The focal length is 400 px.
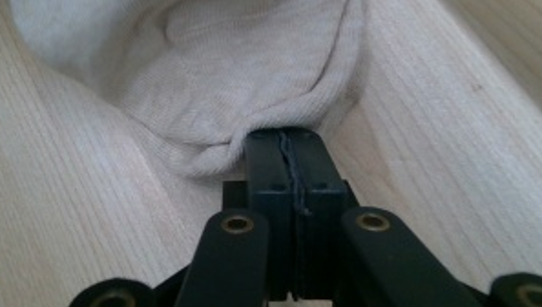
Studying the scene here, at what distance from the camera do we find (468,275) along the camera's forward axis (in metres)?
0.11

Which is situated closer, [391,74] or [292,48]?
[292,48]

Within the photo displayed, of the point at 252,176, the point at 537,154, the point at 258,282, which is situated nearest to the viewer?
the point at 258,282

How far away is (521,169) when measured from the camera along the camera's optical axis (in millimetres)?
116

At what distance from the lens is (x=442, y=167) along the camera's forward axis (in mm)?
117

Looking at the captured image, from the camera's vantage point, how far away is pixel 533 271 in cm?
11.1

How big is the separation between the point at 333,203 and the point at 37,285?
4.08 inches

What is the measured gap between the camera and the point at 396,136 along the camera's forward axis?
120mm

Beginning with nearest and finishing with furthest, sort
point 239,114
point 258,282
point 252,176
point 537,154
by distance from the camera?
point 258,282 < point 252,176 < point 239,114 < point 537,154

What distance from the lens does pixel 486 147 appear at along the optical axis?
11.7 cm

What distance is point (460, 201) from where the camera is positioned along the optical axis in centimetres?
11.5

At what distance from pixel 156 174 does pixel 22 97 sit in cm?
5.7

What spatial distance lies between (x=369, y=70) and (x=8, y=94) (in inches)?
4.86

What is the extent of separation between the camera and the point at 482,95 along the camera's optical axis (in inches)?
4.71

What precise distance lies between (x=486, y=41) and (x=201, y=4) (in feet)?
0.29

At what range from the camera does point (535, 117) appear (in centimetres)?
11.8

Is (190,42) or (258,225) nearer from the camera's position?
(258,225)

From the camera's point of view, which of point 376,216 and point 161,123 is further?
point 161,123

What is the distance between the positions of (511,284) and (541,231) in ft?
0.23

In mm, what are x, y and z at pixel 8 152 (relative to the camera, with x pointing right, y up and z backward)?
(-89, 0, -129)

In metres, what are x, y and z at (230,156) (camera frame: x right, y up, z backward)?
(-0.010, -0.001, -0.093)

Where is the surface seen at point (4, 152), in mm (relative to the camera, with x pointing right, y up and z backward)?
(-91, 0, -129)
